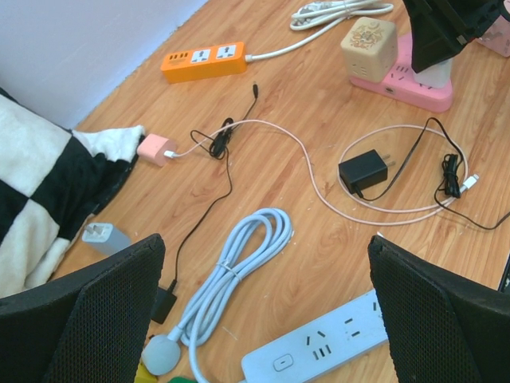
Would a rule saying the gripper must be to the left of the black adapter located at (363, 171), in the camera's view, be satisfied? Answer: yes
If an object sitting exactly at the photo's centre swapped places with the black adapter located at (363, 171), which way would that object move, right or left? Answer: right
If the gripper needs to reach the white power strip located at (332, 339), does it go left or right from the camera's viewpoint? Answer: right
